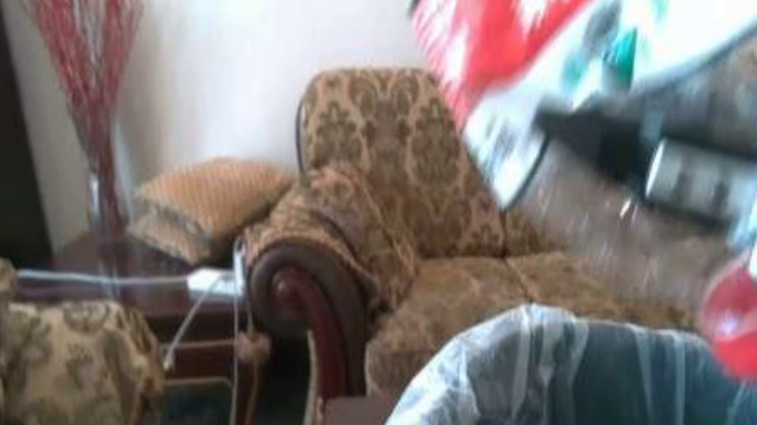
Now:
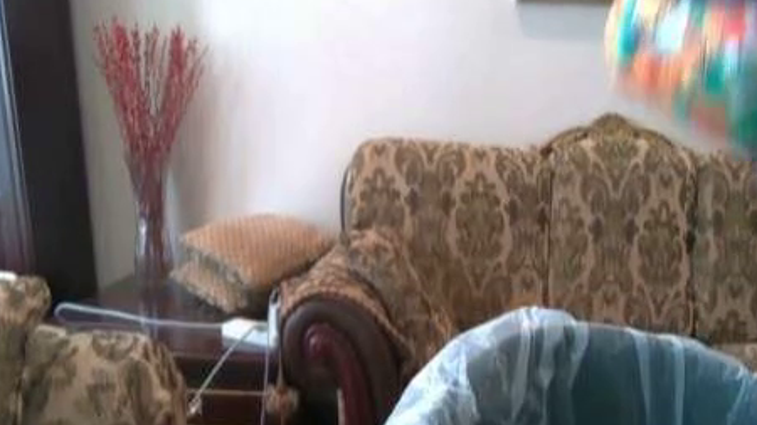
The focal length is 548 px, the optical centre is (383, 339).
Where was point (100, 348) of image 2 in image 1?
[72, 322]
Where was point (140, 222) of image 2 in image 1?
[90, 178]
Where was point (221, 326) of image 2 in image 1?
[186, 279]
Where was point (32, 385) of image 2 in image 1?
[10, 368]
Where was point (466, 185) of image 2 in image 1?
[421, 112]
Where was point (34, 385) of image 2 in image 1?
[11, 368]
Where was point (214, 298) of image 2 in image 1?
[176, 250]
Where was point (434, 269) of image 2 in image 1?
[394, 200]
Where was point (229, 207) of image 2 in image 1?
[182, 152]
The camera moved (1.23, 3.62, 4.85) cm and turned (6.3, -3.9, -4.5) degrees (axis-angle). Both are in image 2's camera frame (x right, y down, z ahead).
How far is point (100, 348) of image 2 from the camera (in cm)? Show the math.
Match in image 1: (72, 322)
Lens distortion: small
With the camera's turn undone = (72, 322) rotated by (-6.3, 3.9, 4.5) degrees = (119, 360)
Parallax in x = 119 - 100 = 19 px
Pixels from centre = 119 - 383 = -264 px
Depth = (focal length * move right - pixels from centre * move ahead) / parallax = (548 * 1.23 - (-264) * 4.85) / 19 = (674.04 - (-1280.4)) / 19 = 1954.44 / 19 = 102.9 cm
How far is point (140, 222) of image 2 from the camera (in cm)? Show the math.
Match in image 1: (90, 178)
Lens distortion: small, but non-square pixels can throw off triangulation
Estimated depth: about 209.1 cm
